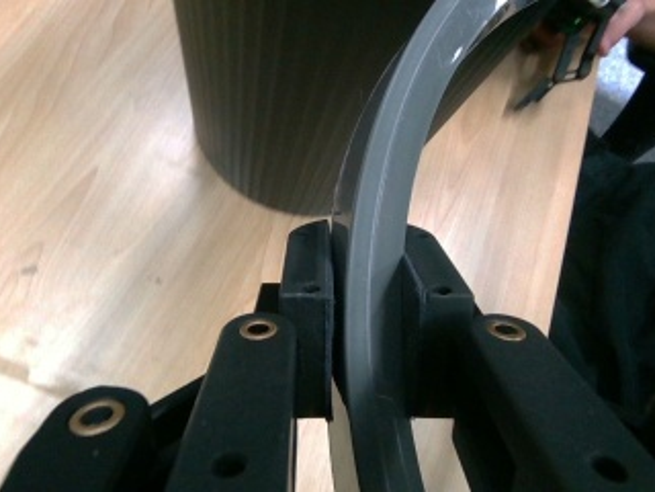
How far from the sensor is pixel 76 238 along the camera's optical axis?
0.33 m

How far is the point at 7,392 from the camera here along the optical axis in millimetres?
285

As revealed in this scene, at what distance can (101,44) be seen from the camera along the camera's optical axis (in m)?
0.39

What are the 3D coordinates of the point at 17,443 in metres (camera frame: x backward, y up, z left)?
(-0.277, -0.127, 0.198)

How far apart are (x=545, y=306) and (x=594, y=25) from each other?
28.4 cm

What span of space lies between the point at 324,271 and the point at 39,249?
0.32 metres

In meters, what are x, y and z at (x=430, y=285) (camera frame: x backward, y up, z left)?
(-0.078, -0.007, -0.018)

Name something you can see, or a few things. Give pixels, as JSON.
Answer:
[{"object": "ring", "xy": [375, 255]}]

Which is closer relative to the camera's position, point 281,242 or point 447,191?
point 281,242

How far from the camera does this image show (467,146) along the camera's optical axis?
0.44 m

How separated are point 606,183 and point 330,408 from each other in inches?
21.85

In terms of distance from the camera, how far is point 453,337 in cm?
7.8

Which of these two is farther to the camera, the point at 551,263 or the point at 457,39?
the point at 551,263

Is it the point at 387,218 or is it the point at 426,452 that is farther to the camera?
the point at 426,452

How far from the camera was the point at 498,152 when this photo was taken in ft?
1.48

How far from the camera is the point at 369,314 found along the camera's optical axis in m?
0.08

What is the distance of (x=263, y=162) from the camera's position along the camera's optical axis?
1.003 ft

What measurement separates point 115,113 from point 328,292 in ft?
1.19
